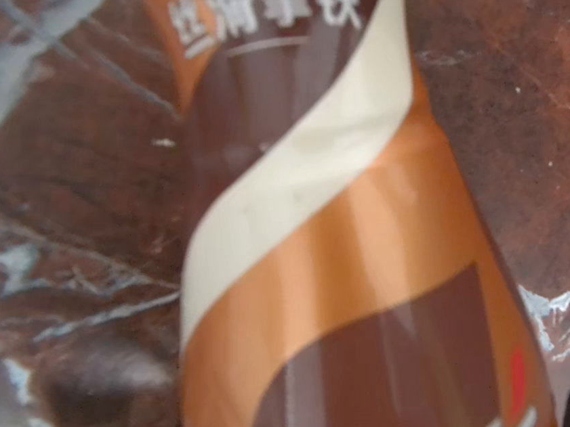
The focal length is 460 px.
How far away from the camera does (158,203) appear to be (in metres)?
0.09

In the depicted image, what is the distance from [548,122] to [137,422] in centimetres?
11.6

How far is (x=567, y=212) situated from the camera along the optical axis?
0.12m

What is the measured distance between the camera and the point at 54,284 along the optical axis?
0.308 feet

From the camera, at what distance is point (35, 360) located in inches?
3.82

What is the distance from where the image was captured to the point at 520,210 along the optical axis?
4.53 inches

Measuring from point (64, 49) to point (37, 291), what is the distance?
1.56 inches

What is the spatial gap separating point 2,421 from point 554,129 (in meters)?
0.13

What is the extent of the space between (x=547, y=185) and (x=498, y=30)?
0.04 m

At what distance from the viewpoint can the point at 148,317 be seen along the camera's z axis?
99 mm

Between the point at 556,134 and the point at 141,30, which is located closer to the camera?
the point at 141,30

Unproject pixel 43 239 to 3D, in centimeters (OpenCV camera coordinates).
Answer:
(-3.9, 0.3, 9.1)

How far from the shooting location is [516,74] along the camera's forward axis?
0.10 meters

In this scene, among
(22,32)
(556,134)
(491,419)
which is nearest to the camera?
(491,419)

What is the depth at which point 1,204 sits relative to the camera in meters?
0.09

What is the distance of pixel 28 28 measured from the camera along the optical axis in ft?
0.27

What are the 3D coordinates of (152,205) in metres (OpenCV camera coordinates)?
(-0.023, -0.002, 0.093)

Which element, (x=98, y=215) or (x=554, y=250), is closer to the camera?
(x=98, y=215)

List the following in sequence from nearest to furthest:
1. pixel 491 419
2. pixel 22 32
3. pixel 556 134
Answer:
1. pixel 491 419
2. pixel 22 32
3. pixel 556 134

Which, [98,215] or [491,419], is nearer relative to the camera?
[491,419]

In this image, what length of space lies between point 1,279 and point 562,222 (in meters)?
0.13

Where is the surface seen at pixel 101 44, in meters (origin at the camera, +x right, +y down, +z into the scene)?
(-0.029, -0.027, 0.083)

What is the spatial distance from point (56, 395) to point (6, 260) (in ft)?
0.09
